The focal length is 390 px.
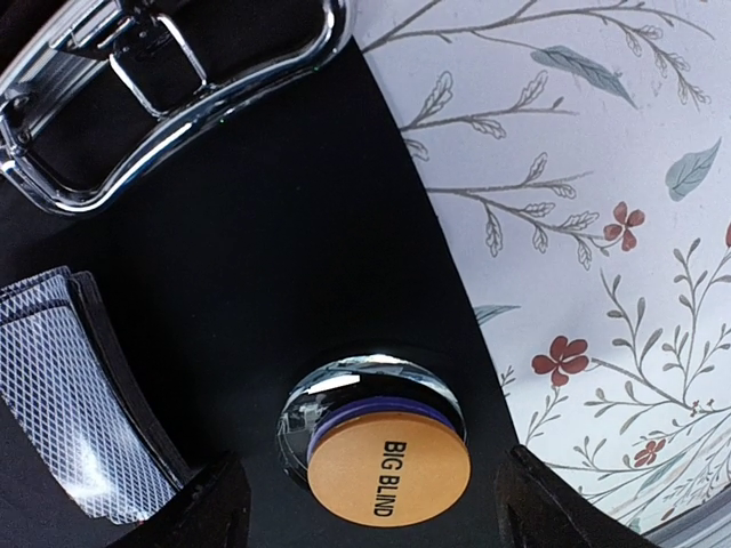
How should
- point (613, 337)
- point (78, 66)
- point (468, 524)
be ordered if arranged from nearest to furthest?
point (78, 66) < point (613, 337) < point (468, 524)

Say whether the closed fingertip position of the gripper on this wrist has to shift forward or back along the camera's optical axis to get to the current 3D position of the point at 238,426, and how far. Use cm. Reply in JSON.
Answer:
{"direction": "forward", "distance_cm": 2.6}

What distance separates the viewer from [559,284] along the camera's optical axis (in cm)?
10.4

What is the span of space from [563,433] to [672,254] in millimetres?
73

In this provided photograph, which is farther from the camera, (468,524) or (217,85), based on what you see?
(468,524)

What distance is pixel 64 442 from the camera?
0.095 metres

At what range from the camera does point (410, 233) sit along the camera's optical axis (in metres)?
0.100

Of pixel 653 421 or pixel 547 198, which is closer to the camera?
pixel 547 198

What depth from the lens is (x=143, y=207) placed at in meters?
0.099

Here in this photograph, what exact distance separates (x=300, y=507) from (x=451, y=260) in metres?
0.110

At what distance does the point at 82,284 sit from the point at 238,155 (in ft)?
0.202

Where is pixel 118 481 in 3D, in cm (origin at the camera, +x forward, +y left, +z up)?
(10.2, 8.6, -7.3)

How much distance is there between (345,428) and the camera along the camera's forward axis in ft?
0.324

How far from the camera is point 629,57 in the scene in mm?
85

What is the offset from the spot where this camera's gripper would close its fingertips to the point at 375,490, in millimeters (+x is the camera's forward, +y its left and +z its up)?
(11, -1, -13)

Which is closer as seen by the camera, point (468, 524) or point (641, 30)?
point (641, 30)

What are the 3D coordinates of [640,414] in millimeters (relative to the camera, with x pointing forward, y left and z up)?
(118, -105, -55)

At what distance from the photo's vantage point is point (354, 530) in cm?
13.4

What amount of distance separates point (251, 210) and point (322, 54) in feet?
0.145

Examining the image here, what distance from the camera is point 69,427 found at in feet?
0.307

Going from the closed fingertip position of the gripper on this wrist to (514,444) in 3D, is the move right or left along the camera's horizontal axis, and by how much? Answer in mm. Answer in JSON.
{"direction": "right", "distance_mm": 50}

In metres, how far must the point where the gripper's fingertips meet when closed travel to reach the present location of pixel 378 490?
0.017

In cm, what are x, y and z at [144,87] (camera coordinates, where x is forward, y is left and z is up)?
(8.8, 6.2, 5.1)

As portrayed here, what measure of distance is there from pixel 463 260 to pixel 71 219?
4.84 inches

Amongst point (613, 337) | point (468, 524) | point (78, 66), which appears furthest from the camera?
point (468, 524)

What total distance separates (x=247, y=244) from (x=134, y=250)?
38mm

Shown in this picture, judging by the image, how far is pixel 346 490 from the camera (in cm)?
10.5
